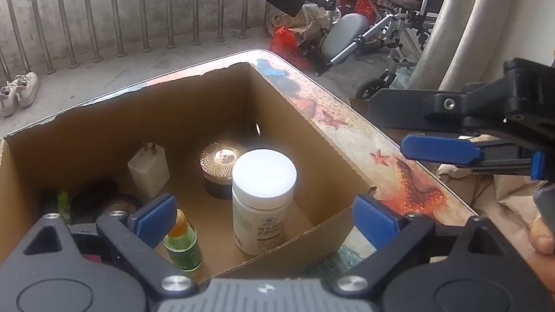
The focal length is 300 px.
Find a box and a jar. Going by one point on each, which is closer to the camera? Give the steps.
Box: at (232, 97), depth ~ 36.1 cm
Jar: at (265, 176), depth ~ 22.7 cm
Compare the depths: 22.7 < 36.1
Answer: jar
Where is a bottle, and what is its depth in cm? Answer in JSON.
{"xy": [181, 241], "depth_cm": 22.8}
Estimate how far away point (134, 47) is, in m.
1.53
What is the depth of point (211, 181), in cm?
31.5
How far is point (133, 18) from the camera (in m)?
1.43
